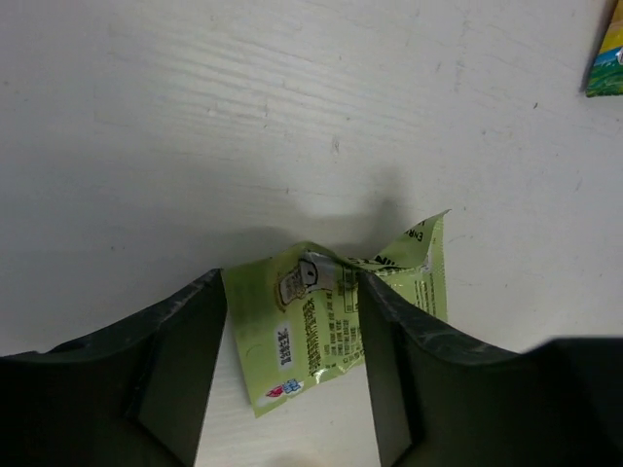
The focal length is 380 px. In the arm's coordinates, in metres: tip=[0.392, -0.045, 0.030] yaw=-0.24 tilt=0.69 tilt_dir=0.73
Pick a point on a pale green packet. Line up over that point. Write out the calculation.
Pale green packet: pixel (293, 299)
Going straight down, the gripper lands at: (290, 280)
Gap right in the picture ≈ -0.001 m
Gap up in the picture ≈ -0.004 m
Picture right, in the arm's axes = (cos(yaw), sin(yaw)) = (cos(-0.24), sin(-0.24)) = (0.971, -0.238)
Picture up, in the arm's axes = (-sin(yaw), cos(yaw)) = (0.238, 0.971)
Move = gap right · picture right + gap up · picture up = -0.001 · (0.971, -0.238) + (-0.004) · (0.238, 0.971) = (-0.002, -0.004) m
New position = tip + move = (0.392, -0.045) + (-0.002, -0.004) = (0.390, -0.049) m
Distance to move = √((-0.002)² + (-0.004)²) = 0.004 m
Lined up to begin with (within 0.02 m)? 0.004 < 0.02, so yes
